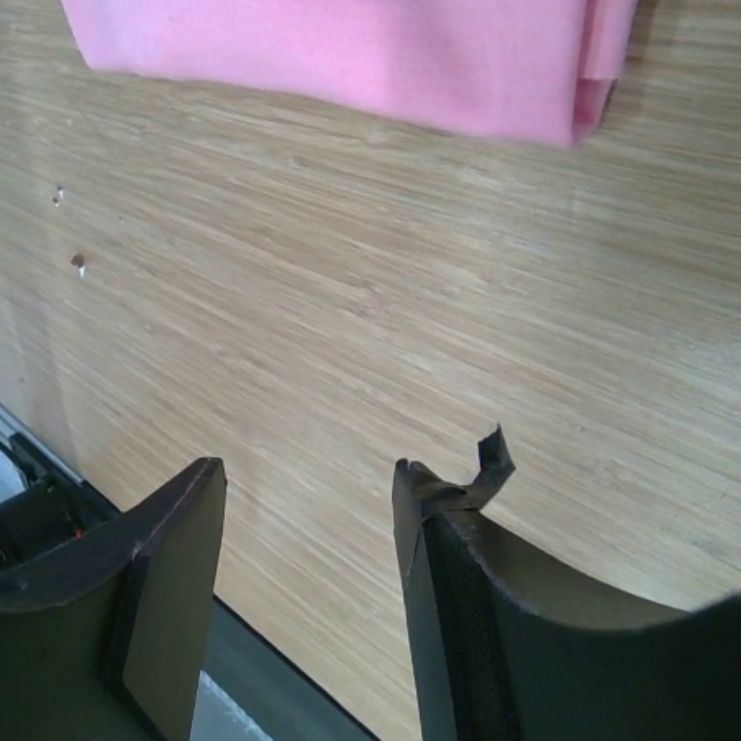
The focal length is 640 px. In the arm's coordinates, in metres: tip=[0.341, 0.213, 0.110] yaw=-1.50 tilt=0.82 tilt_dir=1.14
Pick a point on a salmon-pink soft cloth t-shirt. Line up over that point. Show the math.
Salmon-pink soft cloth t-shirt: at (522, 69)
Going straight down, the gripper lands at: (515, 342)
Gap right in the image ≈ -0.003 m
Gap up in the image ≈ 0.081 m
Image right, in the arm's axes = (cos(yaw), sin(yaw)) = (cos(-1.50), sin(-1.50)) = (0.071, -0.997)
Image up, in the arm's axes = (-sin(yaw), cos(yaw)) = (0.997, 0.071)
Move = gap right * image right + gap up * image up = -0.003 * (0.071, -0.997) + 0.081 * (0.997, 0.071) = (0.081, 0.009) m
New position = tip + move = (0.341, 0.213) + (0.081, 0.009) = (0.422, 0.222) m
Length of the move = sqrt(0.081^2 + 0.009^2) = 0.081 m
Lined up already (within 0.02 m)? 0.081 >= 0.02, so no
